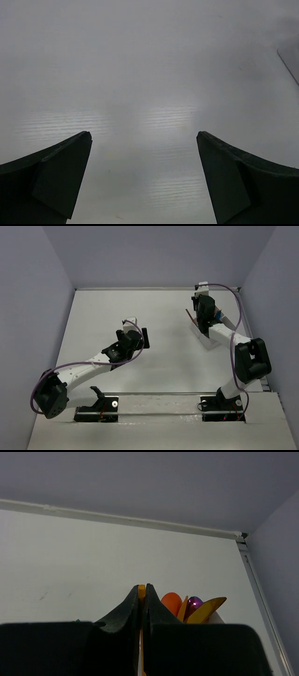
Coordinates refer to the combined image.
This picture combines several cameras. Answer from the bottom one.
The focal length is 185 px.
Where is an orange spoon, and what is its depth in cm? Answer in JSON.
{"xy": [171, 603], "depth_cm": 21.2}
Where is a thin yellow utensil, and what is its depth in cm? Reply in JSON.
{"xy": [142, 590], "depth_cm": 12.8}
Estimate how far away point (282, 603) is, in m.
0.43
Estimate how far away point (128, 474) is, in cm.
37.3
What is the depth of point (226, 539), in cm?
51.1
